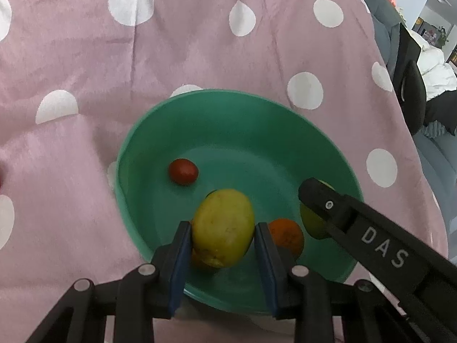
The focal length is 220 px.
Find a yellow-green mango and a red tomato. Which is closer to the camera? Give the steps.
Yellow-green mango: pixel (224, 226), depth ≈ 10.7 cm
Red tomato: pixel (183, 171), depth ≈ 21.3 cm
Depths: 10.7 < 21.3
Closer: yellow-green mango
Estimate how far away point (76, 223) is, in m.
0.165
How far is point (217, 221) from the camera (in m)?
0.108
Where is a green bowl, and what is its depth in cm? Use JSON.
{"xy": [247, 118], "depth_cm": 23.7}
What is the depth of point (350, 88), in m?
0.333
